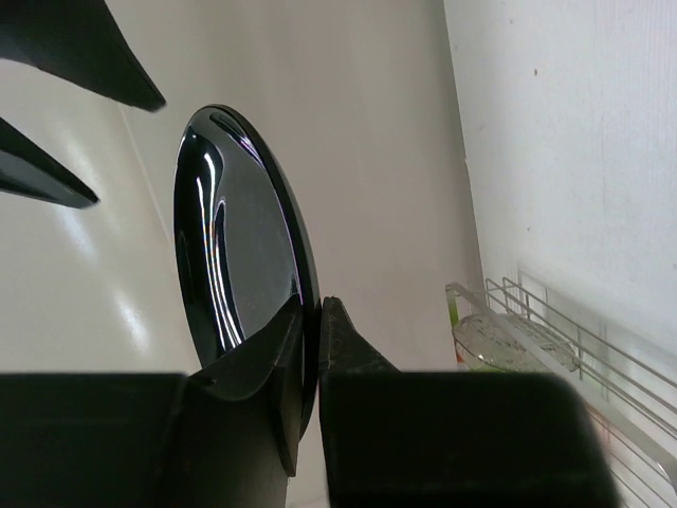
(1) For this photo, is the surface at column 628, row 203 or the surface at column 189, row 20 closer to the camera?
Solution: That's the surface at column 628, row 203.
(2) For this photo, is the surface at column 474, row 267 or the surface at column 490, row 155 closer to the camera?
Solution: That's the surface at column 490, row 155.
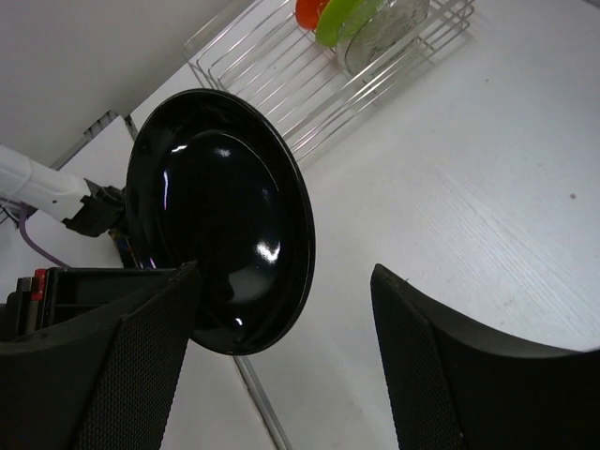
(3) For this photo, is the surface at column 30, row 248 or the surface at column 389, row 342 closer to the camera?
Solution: That's the surface at column 389, row 342.
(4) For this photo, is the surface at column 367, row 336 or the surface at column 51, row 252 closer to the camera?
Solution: That's the surface at column 367, row 336.
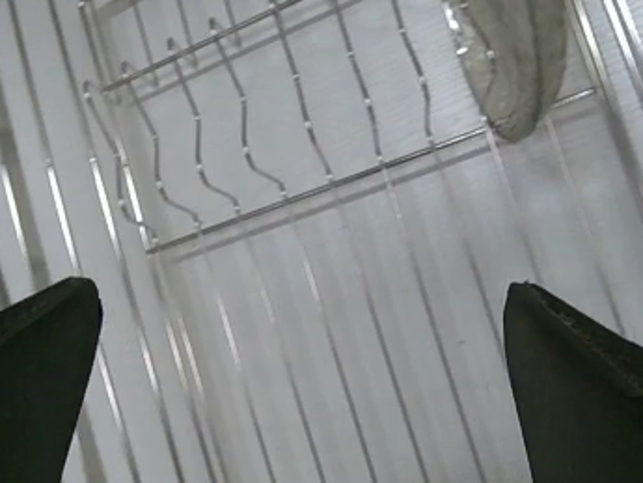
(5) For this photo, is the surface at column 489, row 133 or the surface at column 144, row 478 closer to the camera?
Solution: That's the surface at column 489, row 133.
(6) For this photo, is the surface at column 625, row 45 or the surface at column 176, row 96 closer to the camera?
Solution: That's the surface at column 625, row 45.
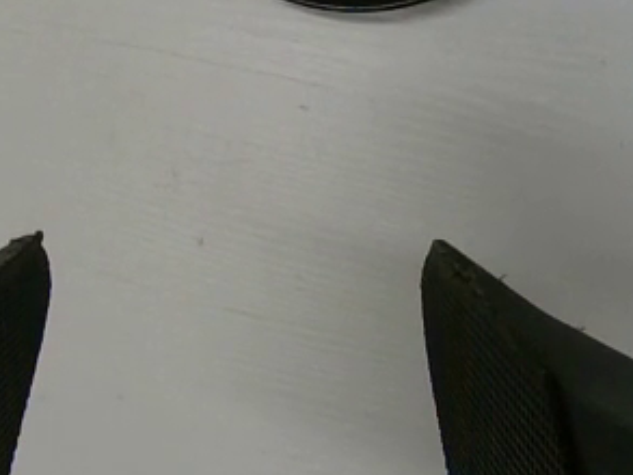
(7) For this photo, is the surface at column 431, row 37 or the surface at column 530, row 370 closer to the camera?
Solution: That's the surface at column 530, row 370.
